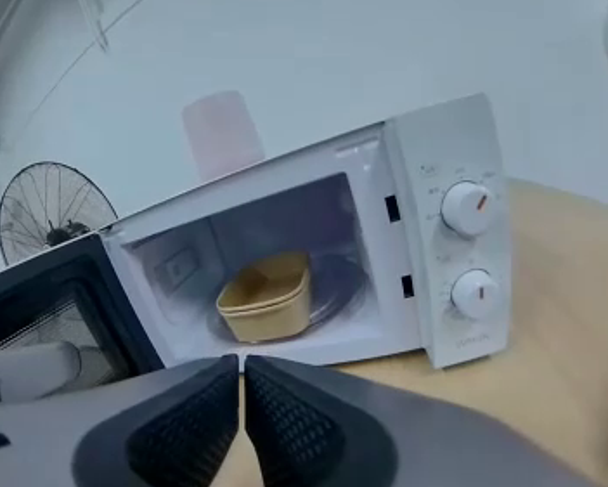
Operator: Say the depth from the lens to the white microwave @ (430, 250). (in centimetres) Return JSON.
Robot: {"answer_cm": 23.4}
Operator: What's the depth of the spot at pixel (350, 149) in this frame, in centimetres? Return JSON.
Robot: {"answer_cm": 23.9}
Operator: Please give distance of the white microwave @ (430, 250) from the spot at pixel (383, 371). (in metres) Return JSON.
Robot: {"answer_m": 0.168}
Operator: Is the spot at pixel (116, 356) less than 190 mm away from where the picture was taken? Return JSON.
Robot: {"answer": false}
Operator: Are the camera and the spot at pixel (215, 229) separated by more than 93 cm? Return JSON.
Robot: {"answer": false}
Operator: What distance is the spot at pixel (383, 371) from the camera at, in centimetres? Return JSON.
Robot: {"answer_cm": 31.1}
